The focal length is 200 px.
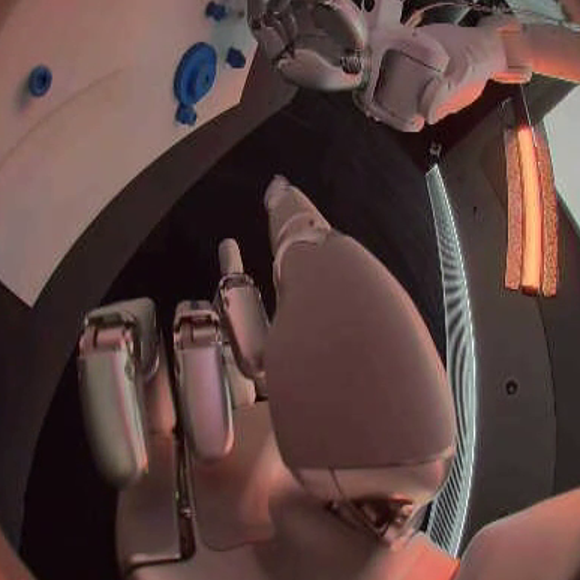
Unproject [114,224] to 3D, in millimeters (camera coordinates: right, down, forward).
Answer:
(-214, -63, 184)

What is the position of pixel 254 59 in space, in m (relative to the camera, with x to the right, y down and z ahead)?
(-0.060, -0.311, 0.247)

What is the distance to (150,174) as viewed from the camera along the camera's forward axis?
0.208 m

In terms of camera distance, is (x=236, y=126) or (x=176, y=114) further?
(x=236, y=126)

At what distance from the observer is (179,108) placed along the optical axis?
176 millimetres

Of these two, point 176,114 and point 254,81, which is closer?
point 176,114

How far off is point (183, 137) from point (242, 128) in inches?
9.42

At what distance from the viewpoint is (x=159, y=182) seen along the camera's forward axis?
0.240m

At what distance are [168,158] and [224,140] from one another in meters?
0.177

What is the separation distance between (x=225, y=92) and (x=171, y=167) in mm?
128

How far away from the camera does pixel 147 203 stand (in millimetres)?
237

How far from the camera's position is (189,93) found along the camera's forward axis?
0.164 meters

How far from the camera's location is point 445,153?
6.711 feet

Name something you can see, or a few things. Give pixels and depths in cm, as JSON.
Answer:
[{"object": "disc", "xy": [195, 74], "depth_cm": 14.9}]

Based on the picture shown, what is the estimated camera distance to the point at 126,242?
0.230 metres

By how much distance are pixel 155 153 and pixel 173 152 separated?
47 mm

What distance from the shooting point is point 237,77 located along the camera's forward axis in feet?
0.808
